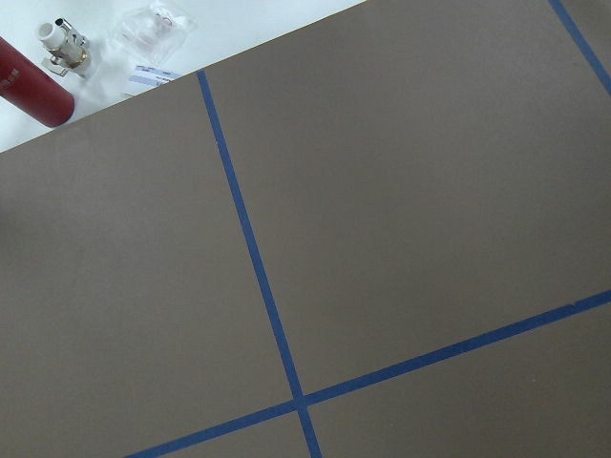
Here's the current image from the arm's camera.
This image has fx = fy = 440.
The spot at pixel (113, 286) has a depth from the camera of 19.3 inches.
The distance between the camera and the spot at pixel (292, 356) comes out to 17.2 inches.
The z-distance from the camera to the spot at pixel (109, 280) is 19.4 inches.
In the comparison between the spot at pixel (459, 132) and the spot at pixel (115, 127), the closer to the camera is the spot at pixel (459, 132).
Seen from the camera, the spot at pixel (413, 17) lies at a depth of 20.0 inches.
